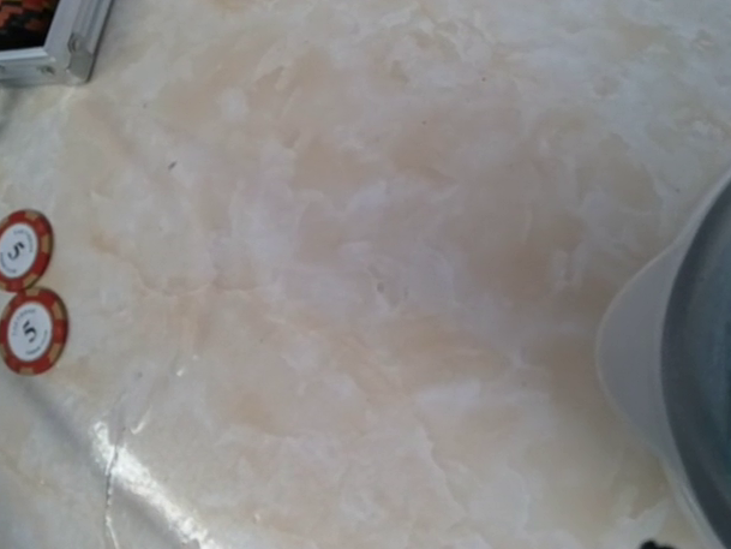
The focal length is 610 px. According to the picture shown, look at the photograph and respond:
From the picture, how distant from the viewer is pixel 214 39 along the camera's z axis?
10.63 inches

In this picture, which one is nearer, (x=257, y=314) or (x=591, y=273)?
(x=591, y=273)

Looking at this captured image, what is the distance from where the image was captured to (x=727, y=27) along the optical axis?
0.224m

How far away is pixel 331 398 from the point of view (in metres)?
0.227

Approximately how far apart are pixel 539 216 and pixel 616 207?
0.097 ft

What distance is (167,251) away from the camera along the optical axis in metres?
0.253

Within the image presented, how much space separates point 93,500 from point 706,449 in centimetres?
23.8

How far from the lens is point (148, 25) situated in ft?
0.919

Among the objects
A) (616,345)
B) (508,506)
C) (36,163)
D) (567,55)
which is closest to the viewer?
(616,345)

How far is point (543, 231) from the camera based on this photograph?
22.4 centimetres

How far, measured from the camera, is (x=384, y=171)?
24.1 cm

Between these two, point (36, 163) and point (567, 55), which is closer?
point (567, 55)

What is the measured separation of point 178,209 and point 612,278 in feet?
0.584

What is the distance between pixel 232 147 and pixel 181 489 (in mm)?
144

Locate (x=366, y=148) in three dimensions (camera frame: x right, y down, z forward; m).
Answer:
(0.001, -0.051, 0.244)

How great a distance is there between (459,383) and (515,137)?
97 mm

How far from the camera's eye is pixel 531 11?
242mm

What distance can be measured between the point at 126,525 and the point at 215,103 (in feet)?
0.607

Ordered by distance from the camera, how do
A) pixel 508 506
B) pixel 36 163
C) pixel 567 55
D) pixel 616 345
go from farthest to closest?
pixel 36 163, pixel 567 55, pixel 508 506, pixel 616 345

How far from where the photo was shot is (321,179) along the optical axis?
245 millimetres

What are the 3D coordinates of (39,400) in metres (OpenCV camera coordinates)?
(-0.146, 0.057, 0.252)

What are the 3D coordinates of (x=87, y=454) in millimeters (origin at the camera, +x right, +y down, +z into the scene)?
(-119, 77, 242)

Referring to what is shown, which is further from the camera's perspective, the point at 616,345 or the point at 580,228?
the point at 580,228
